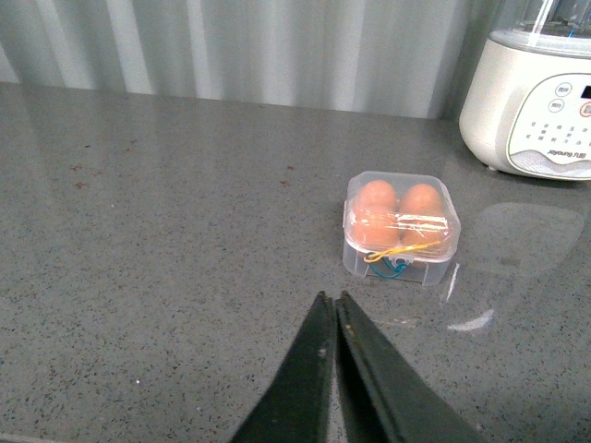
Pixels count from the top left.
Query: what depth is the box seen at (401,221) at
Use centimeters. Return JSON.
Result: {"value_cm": 31.9}
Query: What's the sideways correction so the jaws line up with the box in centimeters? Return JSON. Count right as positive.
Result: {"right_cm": 8.3}
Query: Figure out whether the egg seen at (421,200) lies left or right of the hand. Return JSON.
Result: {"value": "right"}
